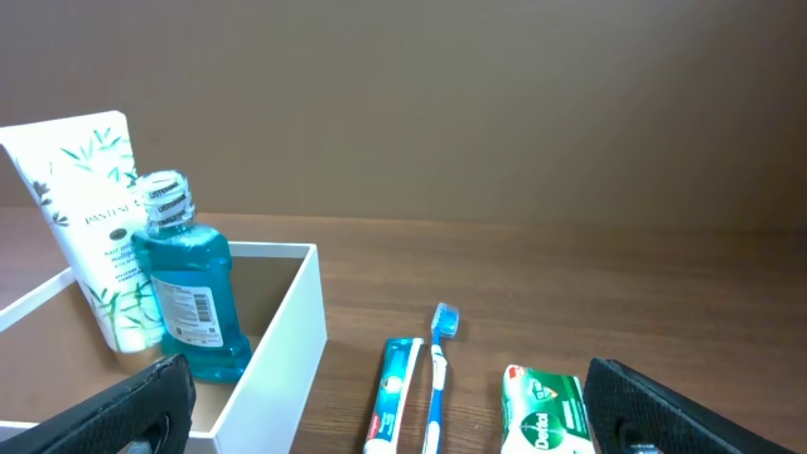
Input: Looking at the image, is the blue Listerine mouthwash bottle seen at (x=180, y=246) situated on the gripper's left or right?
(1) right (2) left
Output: (2) left
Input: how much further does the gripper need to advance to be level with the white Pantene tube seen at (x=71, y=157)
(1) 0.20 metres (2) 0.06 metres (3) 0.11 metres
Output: (1) 0.20 metres
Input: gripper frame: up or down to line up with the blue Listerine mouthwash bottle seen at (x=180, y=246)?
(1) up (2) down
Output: (2) down
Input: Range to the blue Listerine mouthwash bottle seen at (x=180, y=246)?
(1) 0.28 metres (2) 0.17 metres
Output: (1) 0.28 metres
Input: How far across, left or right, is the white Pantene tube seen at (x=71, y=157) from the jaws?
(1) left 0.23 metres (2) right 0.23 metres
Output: (1) left 0.23 metres
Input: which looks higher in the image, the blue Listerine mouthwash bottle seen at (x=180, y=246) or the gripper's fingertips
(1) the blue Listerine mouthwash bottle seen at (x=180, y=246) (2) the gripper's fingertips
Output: (1) the blue Listerine mouthwash bottle seen at (x=180, y=246)
